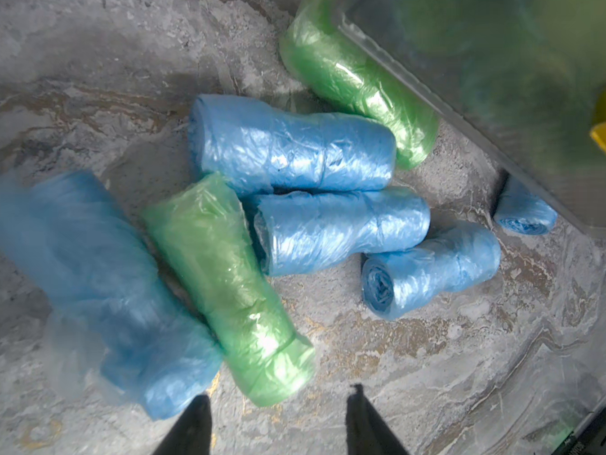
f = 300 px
Ignoring left-right and up-down, how far ahead of the fingers along the approach axis is the blue roll @ (x=100, y=286)?
Answer:
~0.029 m
Tell me how the hand must move, in its own frame, to be at the green roll @ (x=230, y=286).
Answer:
left 0.023 m; up 0.010 m; forward 0.050 m
lateral offset of the blue roll @ (x=100, y=286) from the gripper fingers?
Answer:
left 0.066 m
